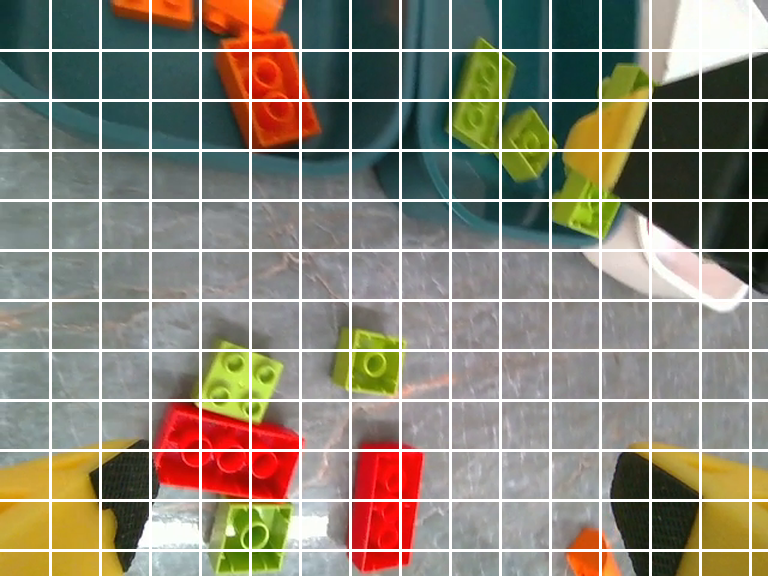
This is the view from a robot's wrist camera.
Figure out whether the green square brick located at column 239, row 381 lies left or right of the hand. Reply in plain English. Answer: Left, that's it.
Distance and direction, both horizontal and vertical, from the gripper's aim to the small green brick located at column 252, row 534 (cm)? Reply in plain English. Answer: 6.3 centimeters left and 13.1 centimeters down, then it's aligned.
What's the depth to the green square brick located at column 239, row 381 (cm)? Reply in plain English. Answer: Close to 21.9 centimeters.
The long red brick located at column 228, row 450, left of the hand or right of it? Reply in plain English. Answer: Left, judging by the image.
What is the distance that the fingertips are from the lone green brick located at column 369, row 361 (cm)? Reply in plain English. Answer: Looks like 16.5 centimeters.
